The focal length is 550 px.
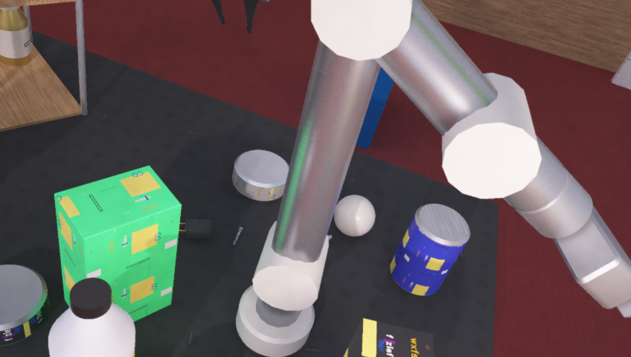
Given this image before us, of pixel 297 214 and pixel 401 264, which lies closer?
pixel 297 214

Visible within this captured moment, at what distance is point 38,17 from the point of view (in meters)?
2.468

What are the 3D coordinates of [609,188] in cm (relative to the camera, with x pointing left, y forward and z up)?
(-133.9, 250.6, -4.6)

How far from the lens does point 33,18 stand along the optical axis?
2.454m

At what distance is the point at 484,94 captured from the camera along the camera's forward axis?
15.56 inches

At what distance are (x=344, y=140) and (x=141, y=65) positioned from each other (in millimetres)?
2123

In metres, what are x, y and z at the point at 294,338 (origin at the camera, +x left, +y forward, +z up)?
(0.024, 0.613, -0.179)

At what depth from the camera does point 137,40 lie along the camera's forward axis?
99.07 inches

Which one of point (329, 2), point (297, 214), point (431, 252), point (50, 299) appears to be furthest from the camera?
point (431, 252)

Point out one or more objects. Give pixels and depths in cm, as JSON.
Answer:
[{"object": "box", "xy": [121, 239], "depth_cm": 51.7}, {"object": "ball", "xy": [354, 216], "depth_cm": 76.4}, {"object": "can", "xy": [429, 249], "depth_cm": 68.9}]

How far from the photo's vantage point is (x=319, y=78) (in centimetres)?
42.3

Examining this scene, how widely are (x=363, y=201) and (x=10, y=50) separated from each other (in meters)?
0.621

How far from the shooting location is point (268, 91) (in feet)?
8.034

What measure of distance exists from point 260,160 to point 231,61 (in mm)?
1845

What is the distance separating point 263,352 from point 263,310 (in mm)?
51

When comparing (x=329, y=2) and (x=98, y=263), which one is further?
(x=98, y=263)

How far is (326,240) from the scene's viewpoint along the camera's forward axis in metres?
0.597

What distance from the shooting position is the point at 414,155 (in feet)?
7.678
